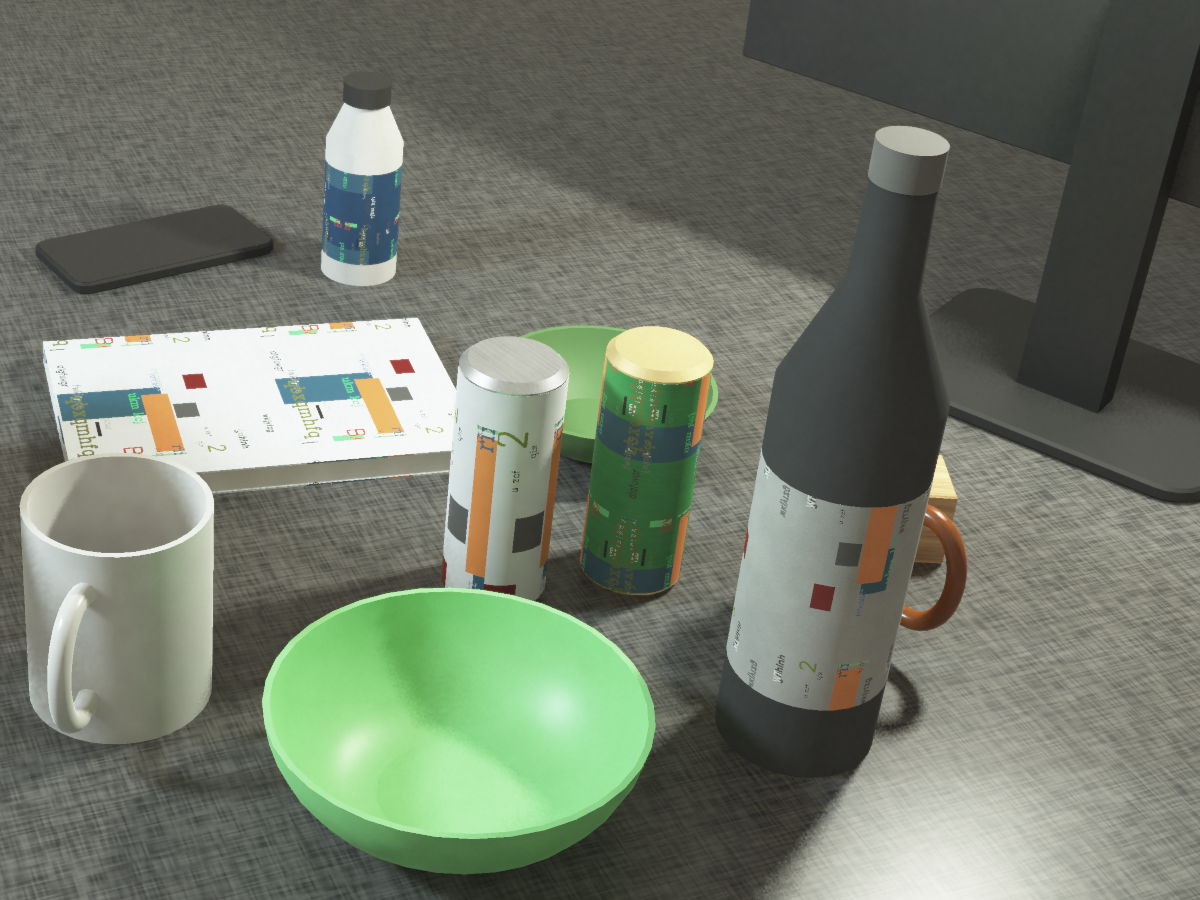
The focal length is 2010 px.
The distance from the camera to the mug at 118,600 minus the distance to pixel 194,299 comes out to -40.0 cm.
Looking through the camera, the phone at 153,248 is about 128.9 cm away.
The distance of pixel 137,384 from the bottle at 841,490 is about 46.5 cm.
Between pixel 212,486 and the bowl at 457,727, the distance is 23.2 cm.
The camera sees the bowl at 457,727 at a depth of 92.2 cm.
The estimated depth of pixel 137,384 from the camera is 113.1 cm.
